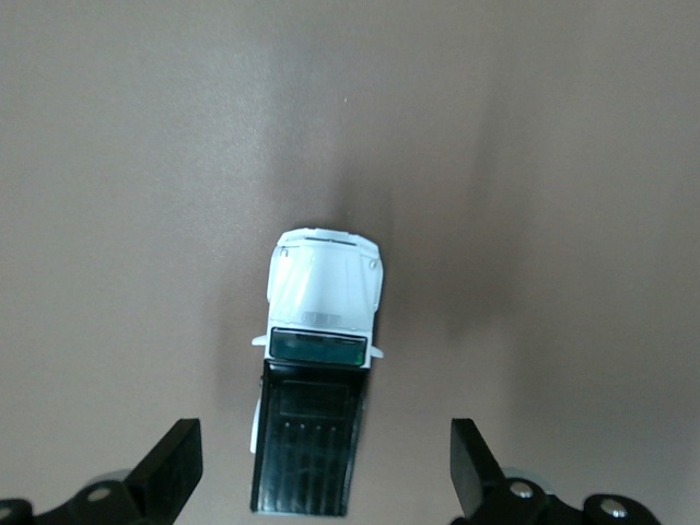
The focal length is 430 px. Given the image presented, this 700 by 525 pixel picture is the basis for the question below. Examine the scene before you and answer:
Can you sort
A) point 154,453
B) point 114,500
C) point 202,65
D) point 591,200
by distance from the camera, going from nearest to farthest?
point 114,500
point 154,453
point 202,65
point 591,200

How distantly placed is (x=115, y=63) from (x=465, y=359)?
0.718 ft

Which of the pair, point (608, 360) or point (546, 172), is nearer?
point (546, 172)

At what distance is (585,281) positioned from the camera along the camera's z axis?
0.720 ft

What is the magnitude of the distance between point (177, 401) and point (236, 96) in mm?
154

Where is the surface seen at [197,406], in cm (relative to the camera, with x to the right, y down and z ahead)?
(-8.1, 7.2, 21.8)

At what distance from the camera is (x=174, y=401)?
0.713 ft

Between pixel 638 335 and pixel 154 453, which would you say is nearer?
pixel 154 453

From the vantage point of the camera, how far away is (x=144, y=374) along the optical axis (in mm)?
213

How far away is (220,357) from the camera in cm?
21.5

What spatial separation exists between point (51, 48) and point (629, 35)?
0.263m

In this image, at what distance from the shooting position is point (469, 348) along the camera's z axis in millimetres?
222

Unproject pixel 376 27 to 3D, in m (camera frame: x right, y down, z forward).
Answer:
(0.011, -0.109, 0.191)

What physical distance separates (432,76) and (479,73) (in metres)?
0.022

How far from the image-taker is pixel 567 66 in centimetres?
19.9

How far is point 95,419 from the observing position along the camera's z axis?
21.6 centimetres

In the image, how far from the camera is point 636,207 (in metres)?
0.214
